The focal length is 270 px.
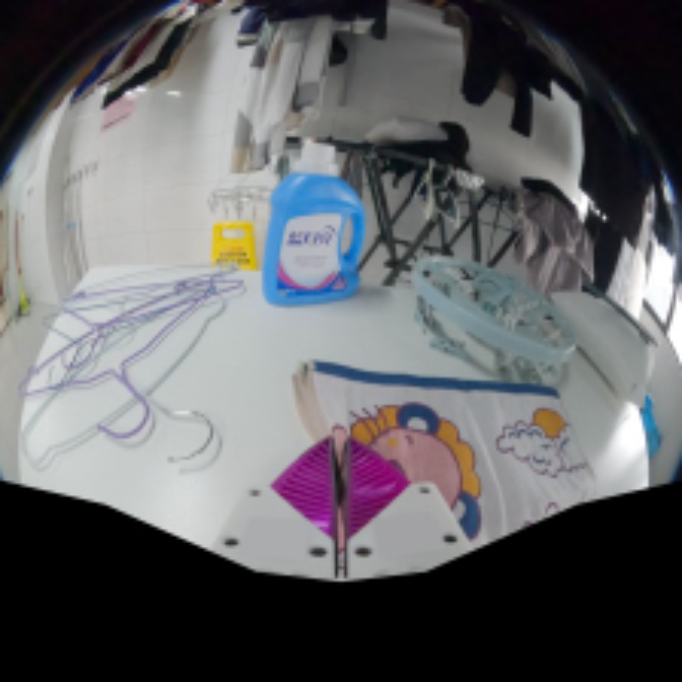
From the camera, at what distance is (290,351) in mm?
298

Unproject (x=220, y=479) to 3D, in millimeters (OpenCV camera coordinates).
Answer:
(-90, 104, 164)

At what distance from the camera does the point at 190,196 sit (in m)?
1.231

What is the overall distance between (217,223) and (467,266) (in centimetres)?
119.8

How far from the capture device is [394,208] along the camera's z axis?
52.39 inches

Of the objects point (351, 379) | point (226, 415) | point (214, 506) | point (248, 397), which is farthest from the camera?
point (351, 379)

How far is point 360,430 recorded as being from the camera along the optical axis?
21.6 cm

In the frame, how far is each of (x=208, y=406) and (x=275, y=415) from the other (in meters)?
0.064

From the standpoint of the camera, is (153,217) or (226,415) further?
(153,217)

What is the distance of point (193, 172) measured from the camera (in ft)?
3.723

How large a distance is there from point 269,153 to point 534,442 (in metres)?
0.907

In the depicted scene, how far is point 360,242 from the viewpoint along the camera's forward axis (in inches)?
15.75

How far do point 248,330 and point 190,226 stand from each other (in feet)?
4.905

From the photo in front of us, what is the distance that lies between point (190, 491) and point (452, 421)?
23.6cm

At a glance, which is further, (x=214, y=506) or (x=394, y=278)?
(x=394, y=278)

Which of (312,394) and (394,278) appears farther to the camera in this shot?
(394,278)

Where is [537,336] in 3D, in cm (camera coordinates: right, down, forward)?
(29.1, -0.5, 31.6)

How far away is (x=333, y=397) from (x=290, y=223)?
0.723ft

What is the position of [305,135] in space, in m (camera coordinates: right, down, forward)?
(-0.183, -1.060, 1.067)

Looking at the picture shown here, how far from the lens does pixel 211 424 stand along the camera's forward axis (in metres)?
0.202

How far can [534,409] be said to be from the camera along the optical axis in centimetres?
25.3

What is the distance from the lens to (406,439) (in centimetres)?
21.1

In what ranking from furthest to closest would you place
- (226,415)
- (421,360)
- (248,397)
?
(421,360)
(248,397)
(226,415)
